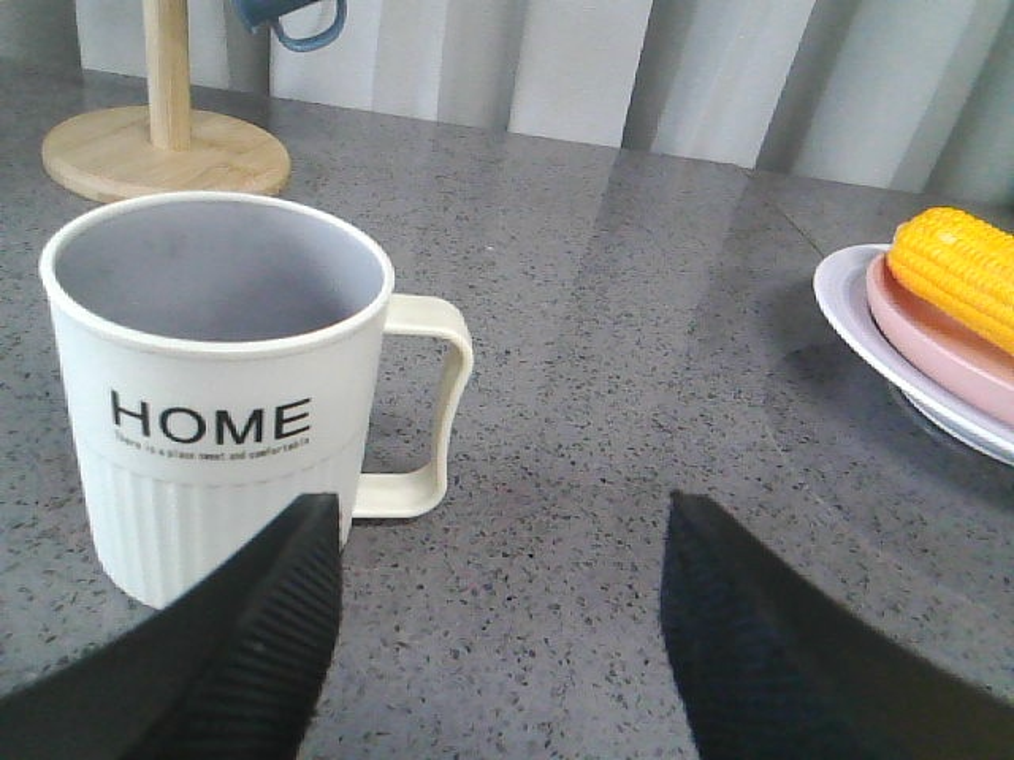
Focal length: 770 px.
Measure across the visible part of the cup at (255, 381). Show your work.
Actual size ~ 10.2 cm
Edges: (70, 418), (470, 339)
Size in the image = sqrt((470 - 70)**2 + (418 - 339)**2) = 408 px
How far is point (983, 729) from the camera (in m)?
0.06
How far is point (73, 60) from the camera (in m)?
0.60
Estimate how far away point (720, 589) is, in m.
0.09
